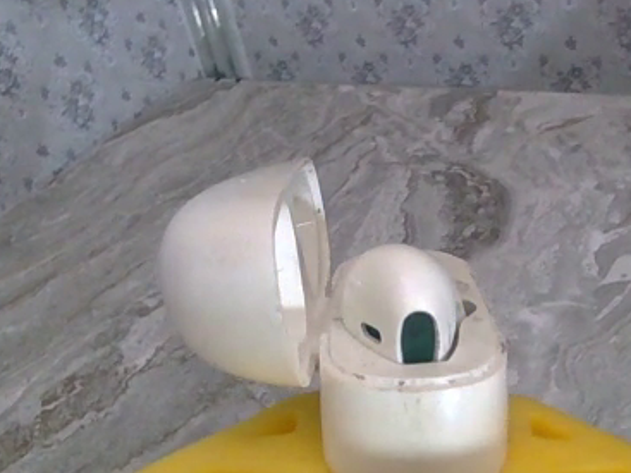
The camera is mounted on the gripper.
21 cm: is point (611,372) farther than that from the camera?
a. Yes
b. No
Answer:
a. Yes
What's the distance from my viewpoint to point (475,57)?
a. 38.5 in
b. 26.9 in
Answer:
b. 26.9 in
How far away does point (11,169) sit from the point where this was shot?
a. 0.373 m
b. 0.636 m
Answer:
b. 0.636 m
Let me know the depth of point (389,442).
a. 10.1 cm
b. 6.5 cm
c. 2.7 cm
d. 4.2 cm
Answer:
b. 6.5 cm
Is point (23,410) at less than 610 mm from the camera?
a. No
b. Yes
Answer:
b. Yes
